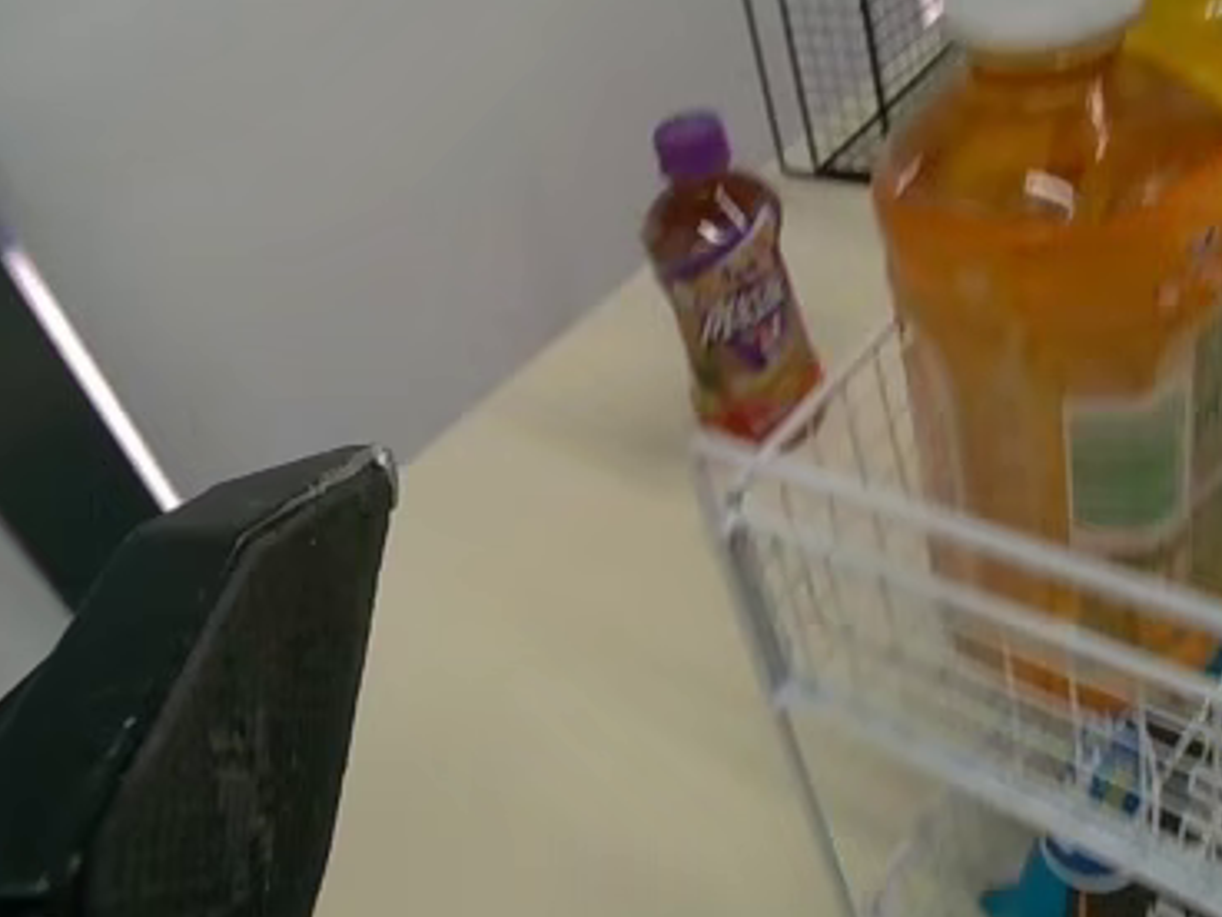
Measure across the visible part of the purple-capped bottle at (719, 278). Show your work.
Real span ≈ 5.0 cm
Endpoints: (665, 295), (783, 259)
Apparent span = √((783 - 665)² + (295 - 259)²) = 123 px
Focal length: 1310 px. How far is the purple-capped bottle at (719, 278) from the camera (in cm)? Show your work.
Distance from the camera = focal length × real span / apparent span = 1310 × 5.0 / 123 = 53.3 cm
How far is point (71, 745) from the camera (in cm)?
6.1
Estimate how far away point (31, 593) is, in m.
0.710
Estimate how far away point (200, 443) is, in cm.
75.2
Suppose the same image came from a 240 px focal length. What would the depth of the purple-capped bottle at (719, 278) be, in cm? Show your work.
Distance from the camera = focal length × real span / apparent span = 240 × 5.0 / 123 = 9.8 cm
